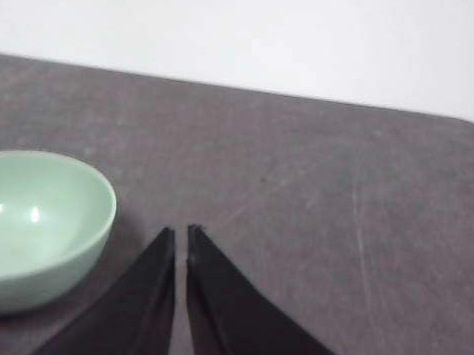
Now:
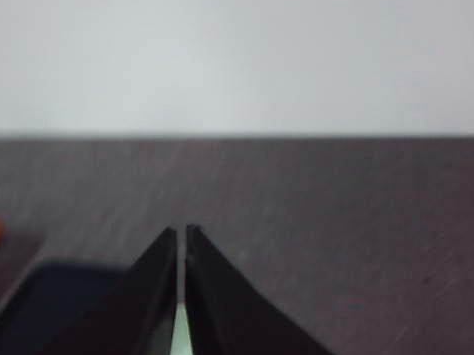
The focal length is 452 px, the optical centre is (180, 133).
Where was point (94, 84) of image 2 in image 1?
out of view
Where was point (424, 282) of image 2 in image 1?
[261, 181]
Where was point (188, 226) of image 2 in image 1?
[33, 123]
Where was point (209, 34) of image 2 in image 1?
out of view
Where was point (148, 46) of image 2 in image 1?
out of view
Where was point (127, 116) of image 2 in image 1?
out of view
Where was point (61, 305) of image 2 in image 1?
out of view
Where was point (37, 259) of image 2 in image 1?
out of view
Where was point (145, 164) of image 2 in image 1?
out of view
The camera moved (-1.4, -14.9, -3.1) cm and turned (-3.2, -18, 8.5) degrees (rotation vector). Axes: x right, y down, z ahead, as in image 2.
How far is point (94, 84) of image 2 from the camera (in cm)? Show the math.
Same point in image 1: out of view, so can't triangulate
Depth by eye ≈ 79.9 cm
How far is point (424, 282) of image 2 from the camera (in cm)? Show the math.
Same point in image 1: (261, 181)
Lens distortion: small
Without the rotation = (261, 181) rotated by (3.2, 18, -8.5) degrees = (426, 134)
Shift in y = 134 - 282 = -148 px
Pixels from centre = 134 - 133 = 1 px
Depth = (focal length × move down - pixels from centre × move ahead) / shift = (452 × (-14.9) - 1 × (-3.1)) / (-148) = (-6734.8 - (-3.1)) / (-148) = -6731.7 / (-148) = 45.5 cm
